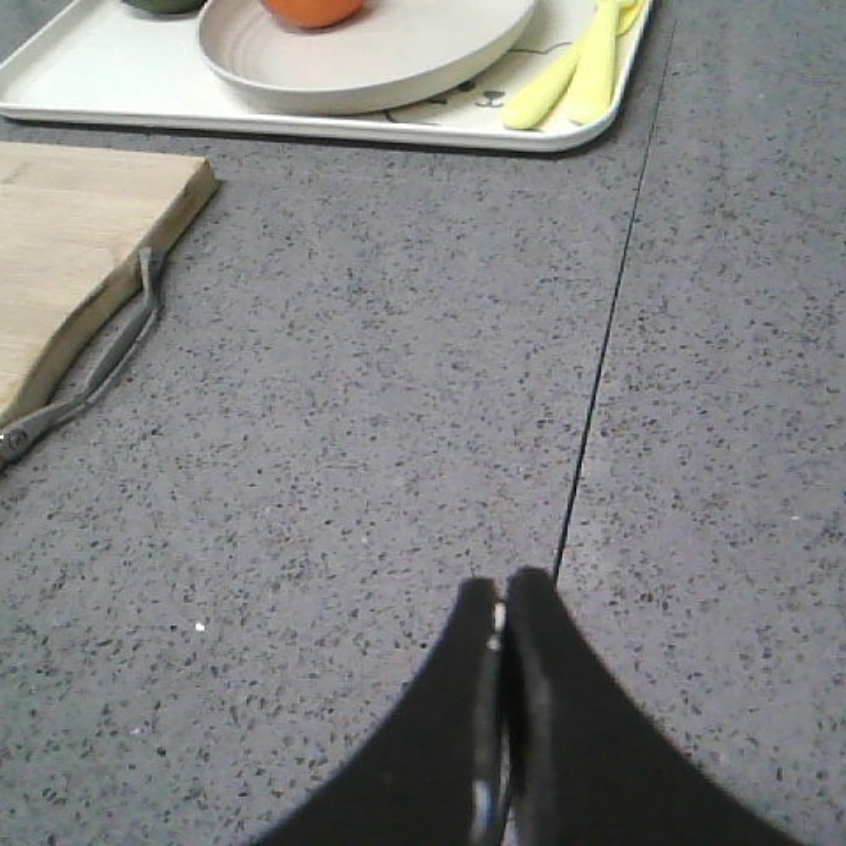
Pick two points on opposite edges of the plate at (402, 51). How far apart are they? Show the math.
Actual span ~ 16.8 cm
Edges: (203, 57), (499, 57)
Span in pixels = 499 - 203 = 296 px
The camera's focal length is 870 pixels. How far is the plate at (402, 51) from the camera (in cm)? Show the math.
Distance = focal length * actual span / span in pixels = 870 * 16.8 / 296 = 49.4 cm
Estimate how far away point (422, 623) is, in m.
0.28
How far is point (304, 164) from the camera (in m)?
0.45
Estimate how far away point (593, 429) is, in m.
0.32
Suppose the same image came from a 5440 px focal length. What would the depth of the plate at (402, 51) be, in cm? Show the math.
Distance = focal length * actual span / span in pixels = 5440 * 16.8 / 296 = 308.8 cm
